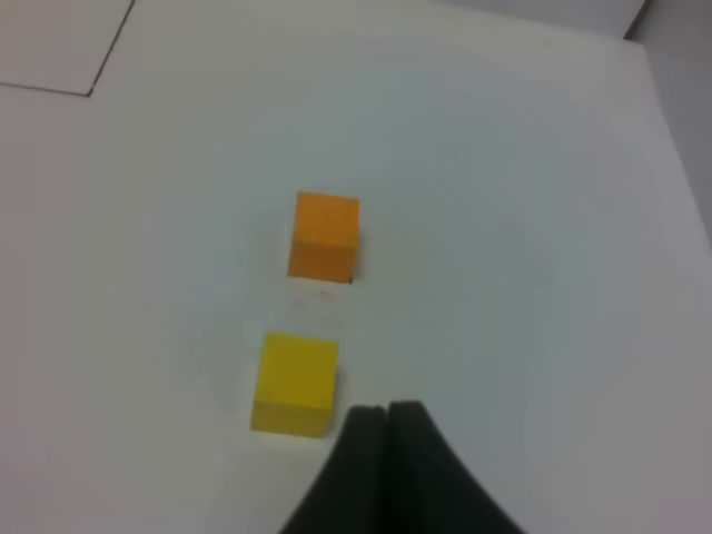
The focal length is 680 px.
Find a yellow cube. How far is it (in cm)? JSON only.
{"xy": [297, 367], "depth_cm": 36.3}
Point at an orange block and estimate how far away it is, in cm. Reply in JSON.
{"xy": [325, 238], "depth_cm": 41.7}
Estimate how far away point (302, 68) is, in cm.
58.2
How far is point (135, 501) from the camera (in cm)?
34.0
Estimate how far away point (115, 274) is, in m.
0.419
